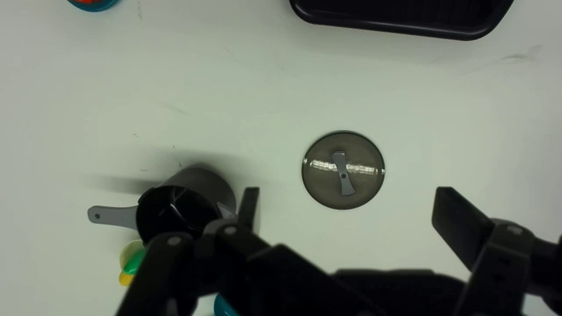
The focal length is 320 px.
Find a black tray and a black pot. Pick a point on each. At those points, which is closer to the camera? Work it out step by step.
Black tray: pixel (386, 27), depth ≈ 37.1 cm
Black pot: pixel (206, 182), depth ≈ 41.7 cm
Compare the depths: 37.1 < 41.7
Closer to the camera: black tray
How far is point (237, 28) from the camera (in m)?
0.409
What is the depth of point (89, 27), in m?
0.428
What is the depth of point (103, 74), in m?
0.444
